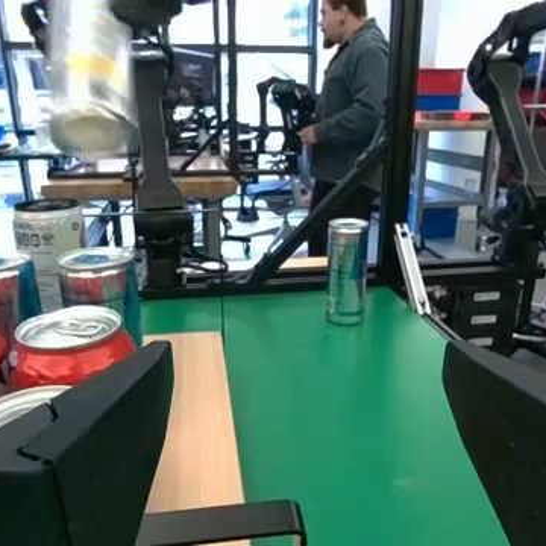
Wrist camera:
**Project the fingertip-to-blue can at (96, 270) vector onto the approach axis: how long is it?**
22.0 cm ahead.

**Project the fingertip-to-tall white can at (49, 219) vector onto the approach axis: how long is it?**
30.3 cm ahead.

**What's the sideways correction so the jaws line up with the tall white can at (49, 219)?**
My estimate is 19.1 cm to the left.

**With respect to the gripper, is the blue can at (96, 270) located on the left or on the right?**
left

